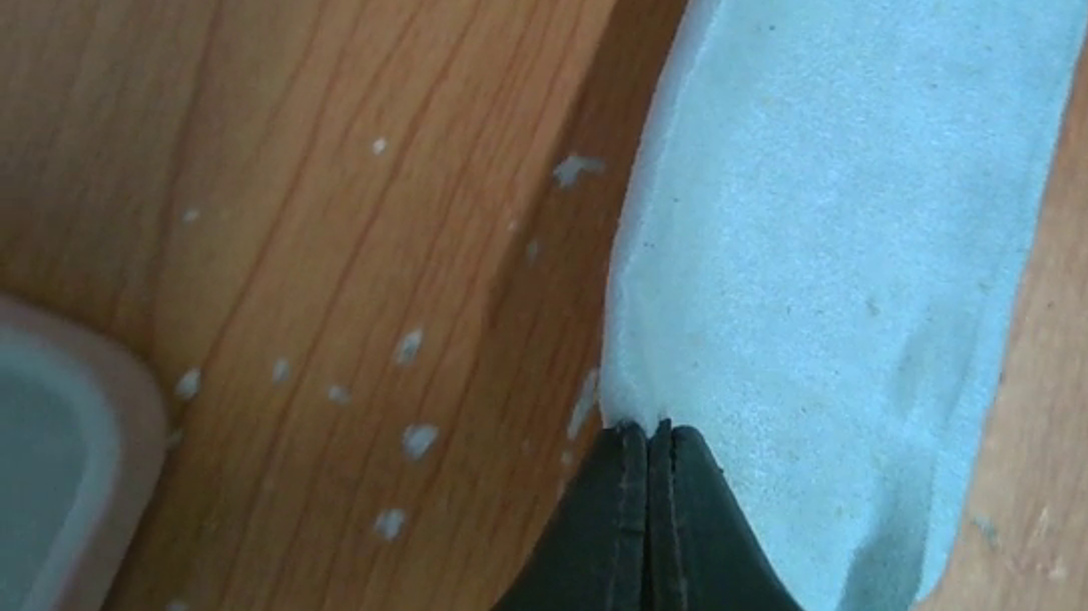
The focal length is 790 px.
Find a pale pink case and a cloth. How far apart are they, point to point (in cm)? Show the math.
Pale pink case: pixel (61, 491), depth ≈ 10.5 cm
Cloth: pixel (882, 151), depth ≈ 10.7 cm
Offset across the image ≈ 12.1 cm
Depth offset = 10.7 - 10.5 = 0.2 cm
Distance = √(offset across the image² + depth offset²) = √(12.1² + 0.2²) = 12.1 cm
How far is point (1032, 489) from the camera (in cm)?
12.0
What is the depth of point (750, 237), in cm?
10.5
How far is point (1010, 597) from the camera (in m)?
0.118
